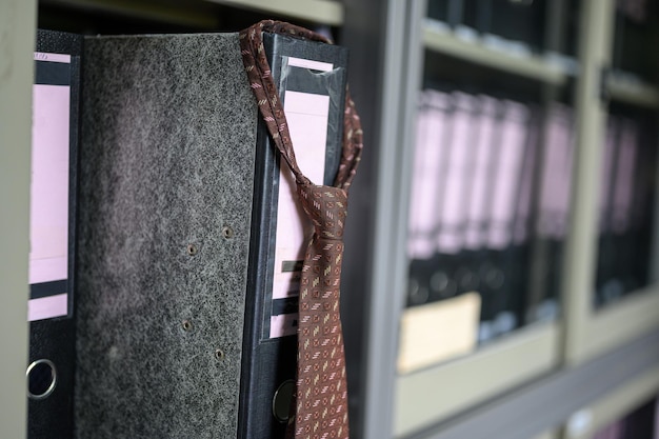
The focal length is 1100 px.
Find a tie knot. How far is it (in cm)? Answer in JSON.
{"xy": [324, 208], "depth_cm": 74.1}
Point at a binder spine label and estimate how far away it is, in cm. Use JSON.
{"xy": [288, 206], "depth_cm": 75.7}
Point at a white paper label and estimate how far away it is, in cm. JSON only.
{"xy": [438, 332], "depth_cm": 137.0}
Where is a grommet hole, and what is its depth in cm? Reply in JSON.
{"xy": [41, 379], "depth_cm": 79.2}
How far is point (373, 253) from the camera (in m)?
0.91
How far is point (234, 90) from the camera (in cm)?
75.1
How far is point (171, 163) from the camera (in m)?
0.78
